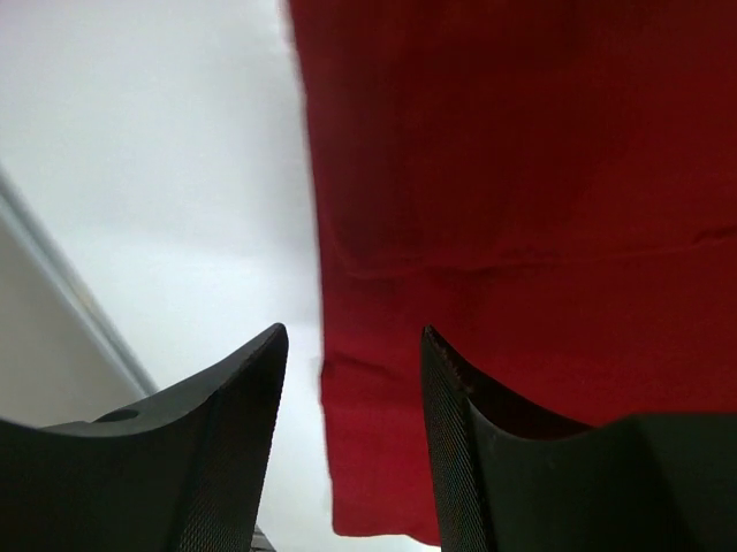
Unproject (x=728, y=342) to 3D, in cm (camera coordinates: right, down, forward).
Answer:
(12.3, 2.1, 15.3)

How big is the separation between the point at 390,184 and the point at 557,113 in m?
0.05

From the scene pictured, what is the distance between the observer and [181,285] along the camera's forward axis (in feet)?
0.64

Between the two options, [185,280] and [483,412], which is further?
[185,280]

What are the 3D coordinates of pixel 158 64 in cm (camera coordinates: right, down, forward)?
(-6.6, -6.7, 14.0)

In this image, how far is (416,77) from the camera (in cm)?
12.6

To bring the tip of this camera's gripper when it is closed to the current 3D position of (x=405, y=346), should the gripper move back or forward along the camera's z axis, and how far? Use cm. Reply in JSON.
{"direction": "forward", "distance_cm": 3.8}

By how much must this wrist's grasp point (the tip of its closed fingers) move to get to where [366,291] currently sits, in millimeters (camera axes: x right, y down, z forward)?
(5, -12, 26)

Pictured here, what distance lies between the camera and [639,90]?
0.12 m

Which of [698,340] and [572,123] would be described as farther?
[698,340]

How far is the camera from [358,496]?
26.3 centimetres

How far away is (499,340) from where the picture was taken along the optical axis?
17.4 centimetres

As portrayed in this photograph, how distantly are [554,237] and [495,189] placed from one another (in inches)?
1.00

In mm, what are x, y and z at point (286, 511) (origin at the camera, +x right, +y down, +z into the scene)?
(-55, 153, 298)

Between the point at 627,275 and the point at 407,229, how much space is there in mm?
74

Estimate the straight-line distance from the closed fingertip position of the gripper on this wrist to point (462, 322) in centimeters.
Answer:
4.8

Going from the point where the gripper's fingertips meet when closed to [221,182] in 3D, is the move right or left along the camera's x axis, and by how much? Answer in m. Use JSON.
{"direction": "left", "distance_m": 0.046}

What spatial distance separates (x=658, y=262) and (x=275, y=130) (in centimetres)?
12.9

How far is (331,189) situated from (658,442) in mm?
132

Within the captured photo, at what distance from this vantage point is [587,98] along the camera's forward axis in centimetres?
12.0

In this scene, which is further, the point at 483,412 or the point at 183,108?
the point at 183,108

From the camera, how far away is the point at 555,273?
0.500 ft

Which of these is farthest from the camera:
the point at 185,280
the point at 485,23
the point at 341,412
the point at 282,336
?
the point at 341,412

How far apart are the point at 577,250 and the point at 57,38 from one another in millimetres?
179

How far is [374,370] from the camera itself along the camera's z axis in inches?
7.89

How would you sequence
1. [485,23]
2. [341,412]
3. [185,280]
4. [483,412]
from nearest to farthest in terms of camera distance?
1. [483,412]
2. [485,23]
3. [185,280]
4. [341,412]

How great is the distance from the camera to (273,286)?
18.4 cm
